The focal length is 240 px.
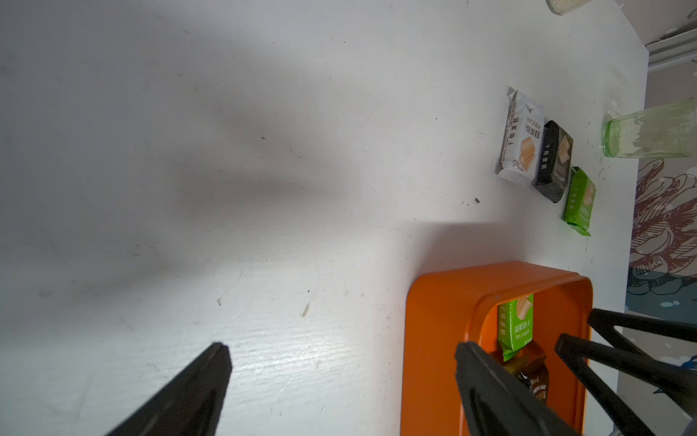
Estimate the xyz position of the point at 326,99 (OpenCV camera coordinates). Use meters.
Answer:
(-0.012, -0.068, 0.156)

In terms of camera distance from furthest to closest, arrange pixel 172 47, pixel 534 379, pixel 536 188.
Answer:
pixel 536 188, pixel 534 379, pixel 172 47

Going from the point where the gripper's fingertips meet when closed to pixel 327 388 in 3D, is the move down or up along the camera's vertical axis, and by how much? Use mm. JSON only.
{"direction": "down", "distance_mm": 61}

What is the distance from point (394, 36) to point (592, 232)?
1.415ft

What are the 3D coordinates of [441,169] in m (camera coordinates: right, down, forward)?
(0.083, -0.035, 0.210)

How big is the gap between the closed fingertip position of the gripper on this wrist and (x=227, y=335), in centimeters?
7.7

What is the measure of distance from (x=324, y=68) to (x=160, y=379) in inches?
7.25

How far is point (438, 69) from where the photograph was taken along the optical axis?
20.3 centimetres

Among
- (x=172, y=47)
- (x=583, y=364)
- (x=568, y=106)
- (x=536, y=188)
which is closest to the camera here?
(x=172, y=47)

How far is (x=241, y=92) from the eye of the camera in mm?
133

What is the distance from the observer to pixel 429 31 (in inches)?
7.74

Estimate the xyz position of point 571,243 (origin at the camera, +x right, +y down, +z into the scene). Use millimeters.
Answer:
(322, 40, 346)

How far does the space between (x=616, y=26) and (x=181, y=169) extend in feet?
2.113

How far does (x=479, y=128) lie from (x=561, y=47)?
0.199 meters

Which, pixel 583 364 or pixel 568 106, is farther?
pixel 568 106

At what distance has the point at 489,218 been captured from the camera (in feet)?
0.812

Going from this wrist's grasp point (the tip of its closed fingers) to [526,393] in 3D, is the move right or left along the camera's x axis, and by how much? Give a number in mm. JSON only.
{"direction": "right", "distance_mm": 50}

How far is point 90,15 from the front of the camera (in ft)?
0.337

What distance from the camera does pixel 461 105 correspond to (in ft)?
0.720

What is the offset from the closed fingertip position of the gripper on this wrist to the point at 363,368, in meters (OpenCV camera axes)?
(0.014, 0.057, 0.085)

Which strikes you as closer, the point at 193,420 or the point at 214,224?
the point at 193,420

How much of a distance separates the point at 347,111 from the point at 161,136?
0.346 ft

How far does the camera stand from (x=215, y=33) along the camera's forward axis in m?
0.125

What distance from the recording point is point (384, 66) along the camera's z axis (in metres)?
0.177

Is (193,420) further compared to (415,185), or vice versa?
(415,185)

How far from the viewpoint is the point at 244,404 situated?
0.141 m

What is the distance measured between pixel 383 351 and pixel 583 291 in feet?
0.653
